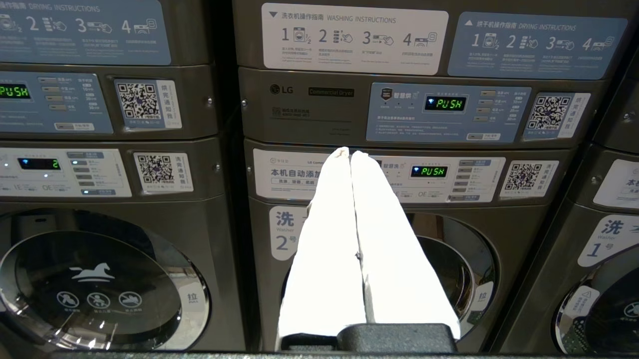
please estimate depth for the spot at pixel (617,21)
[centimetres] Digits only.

52

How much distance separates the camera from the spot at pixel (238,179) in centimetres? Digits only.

72

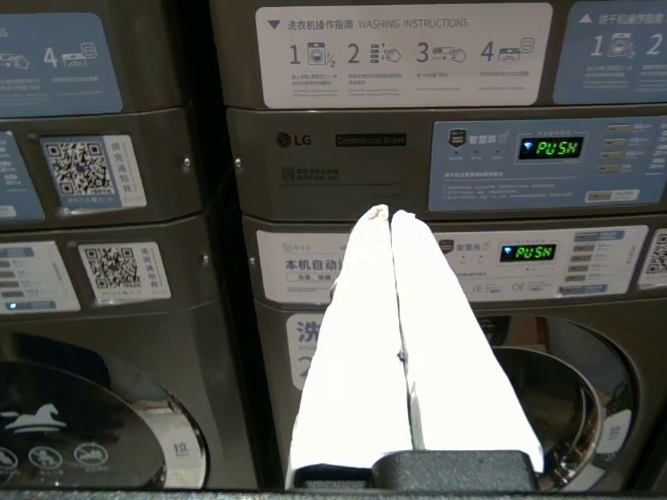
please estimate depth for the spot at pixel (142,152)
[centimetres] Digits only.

52

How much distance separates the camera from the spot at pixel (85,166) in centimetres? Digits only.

52

